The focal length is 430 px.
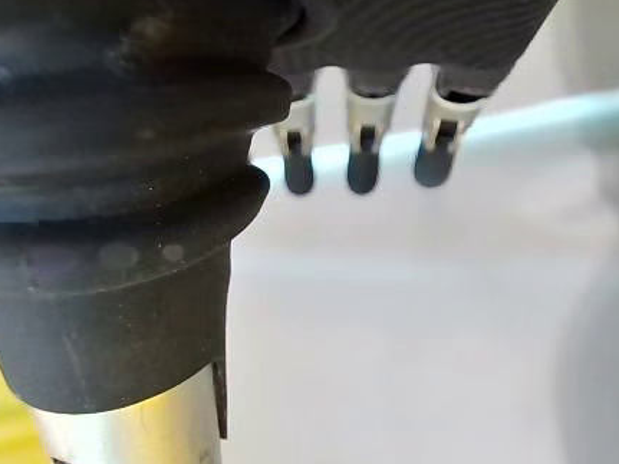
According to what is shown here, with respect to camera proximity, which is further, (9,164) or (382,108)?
(382,108)

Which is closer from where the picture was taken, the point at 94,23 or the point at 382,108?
the point at 94,23

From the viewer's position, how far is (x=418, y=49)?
0.09 metres

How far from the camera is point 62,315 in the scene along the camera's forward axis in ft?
0.20

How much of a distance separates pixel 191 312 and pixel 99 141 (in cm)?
3.3

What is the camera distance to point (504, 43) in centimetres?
8.8

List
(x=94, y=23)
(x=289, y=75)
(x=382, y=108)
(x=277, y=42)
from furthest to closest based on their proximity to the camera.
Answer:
(x=382, y=108) > (x=289, y=75) > (x=277, y=42) > (x=94, y=23)

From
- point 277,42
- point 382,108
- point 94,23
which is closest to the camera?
point 94,23

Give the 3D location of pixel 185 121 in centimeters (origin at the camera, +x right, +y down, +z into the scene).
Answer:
(-1.5, -1.4, 5.3)

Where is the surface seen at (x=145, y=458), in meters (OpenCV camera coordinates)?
(-0.029, 0.041, 0.077)

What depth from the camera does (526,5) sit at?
0.08m

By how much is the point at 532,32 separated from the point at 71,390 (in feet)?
0.35

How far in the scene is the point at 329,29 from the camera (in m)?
0.07

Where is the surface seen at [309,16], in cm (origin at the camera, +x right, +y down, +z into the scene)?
(0.0, -3.0, 6.2)

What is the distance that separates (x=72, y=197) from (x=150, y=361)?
31mm

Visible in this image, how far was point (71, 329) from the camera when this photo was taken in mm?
63

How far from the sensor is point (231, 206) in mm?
66

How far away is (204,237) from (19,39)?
0.103 ft

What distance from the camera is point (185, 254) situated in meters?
0.06

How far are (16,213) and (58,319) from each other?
0.055ft

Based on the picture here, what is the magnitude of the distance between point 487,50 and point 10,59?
83mm

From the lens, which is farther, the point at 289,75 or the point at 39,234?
the point at 289,75

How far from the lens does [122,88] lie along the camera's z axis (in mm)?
48
